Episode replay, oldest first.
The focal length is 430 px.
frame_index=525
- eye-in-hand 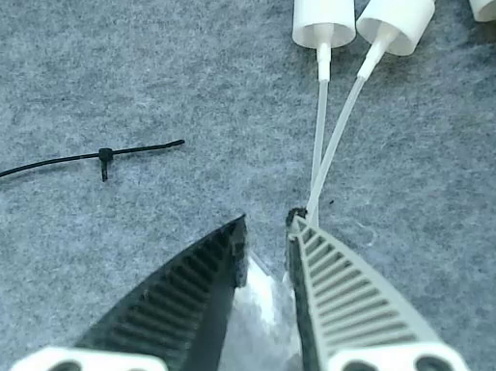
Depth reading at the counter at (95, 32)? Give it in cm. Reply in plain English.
It's about 19.1 cm away.
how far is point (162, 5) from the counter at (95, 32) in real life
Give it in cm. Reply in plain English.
I get 3.2 cm.
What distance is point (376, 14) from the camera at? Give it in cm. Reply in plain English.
That's 14.7 cm.
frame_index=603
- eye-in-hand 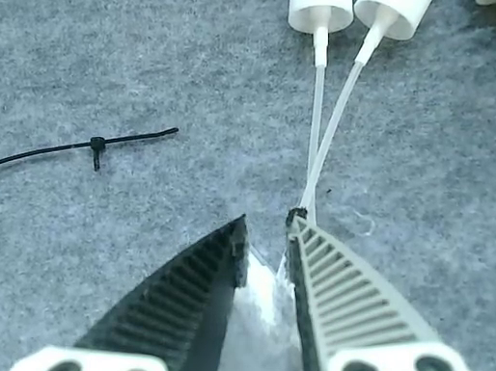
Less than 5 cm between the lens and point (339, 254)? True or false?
False
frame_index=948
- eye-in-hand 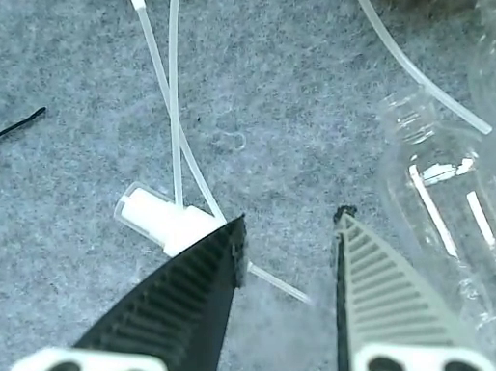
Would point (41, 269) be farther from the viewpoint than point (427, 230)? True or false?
True
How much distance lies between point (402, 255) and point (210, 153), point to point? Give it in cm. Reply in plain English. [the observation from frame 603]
Close to 8.0 cm.
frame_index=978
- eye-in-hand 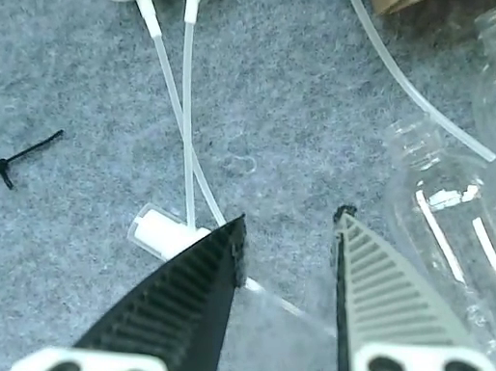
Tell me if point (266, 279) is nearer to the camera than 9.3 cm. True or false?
False
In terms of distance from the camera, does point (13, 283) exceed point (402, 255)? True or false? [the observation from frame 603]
True
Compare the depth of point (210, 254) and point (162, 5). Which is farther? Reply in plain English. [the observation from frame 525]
Point (162, 5) is more distant.
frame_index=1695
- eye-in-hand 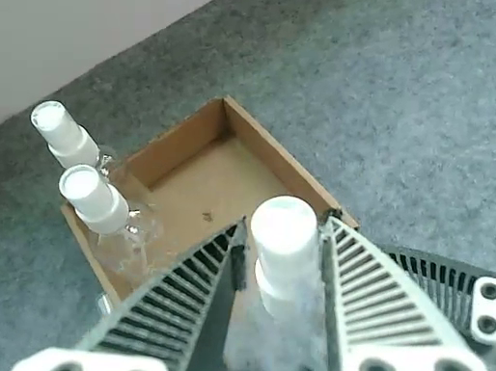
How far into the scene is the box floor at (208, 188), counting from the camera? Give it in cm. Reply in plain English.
Maybe 35.5 cm.
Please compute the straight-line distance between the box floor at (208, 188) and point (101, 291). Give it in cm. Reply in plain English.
Looks like 11.0 cm.
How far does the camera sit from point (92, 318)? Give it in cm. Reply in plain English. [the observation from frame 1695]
About 32.2 cm.
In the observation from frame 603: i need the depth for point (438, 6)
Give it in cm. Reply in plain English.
Point (438, 6) sits about 15.6 cm away.
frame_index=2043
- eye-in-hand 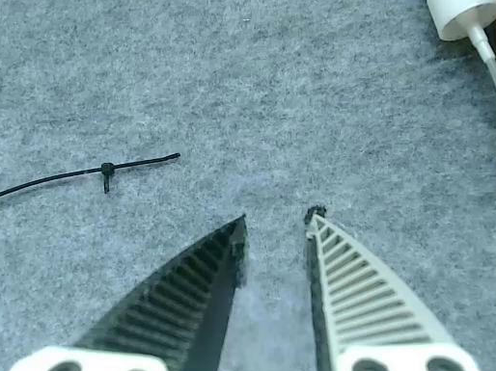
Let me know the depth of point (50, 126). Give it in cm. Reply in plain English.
I'd say 21.2 cm.
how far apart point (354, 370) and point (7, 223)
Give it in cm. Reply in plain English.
The distance is about 18.8 cm.
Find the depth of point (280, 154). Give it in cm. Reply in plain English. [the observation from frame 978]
The depth is 17.5 cm.
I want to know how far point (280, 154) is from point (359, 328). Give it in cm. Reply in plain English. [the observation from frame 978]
Approximately 9.8 cm.
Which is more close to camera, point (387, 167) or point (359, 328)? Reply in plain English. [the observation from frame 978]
The nearer one is point (359, 328).
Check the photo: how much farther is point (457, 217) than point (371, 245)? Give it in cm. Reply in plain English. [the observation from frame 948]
Around 5.8 cm, I think.
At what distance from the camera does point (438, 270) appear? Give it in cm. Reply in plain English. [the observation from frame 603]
I'd estimate 15.2 cm.
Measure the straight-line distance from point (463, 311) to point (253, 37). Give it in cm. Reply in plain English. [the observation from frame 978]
14.1 cm
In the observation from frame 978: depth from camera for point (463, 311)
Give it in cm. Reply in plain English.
That's 18.3 cm.
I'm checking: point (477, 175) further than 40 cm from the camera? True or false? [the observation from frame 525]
False
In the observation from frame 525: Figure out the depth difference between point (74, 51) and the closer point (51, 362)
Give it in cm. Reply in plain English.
That's about 11.5 cm.
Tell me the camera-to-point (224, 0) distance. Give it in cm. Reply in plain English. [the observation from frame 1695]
Close to 46.9 cm.
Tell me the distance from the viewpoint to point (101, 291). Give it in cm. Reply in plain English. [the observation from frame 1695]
The depth is 33.0 cm.
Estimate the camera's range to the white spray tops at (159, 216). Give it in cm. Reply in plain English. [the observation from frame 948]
It's roughly 17.3 cm from the lens.
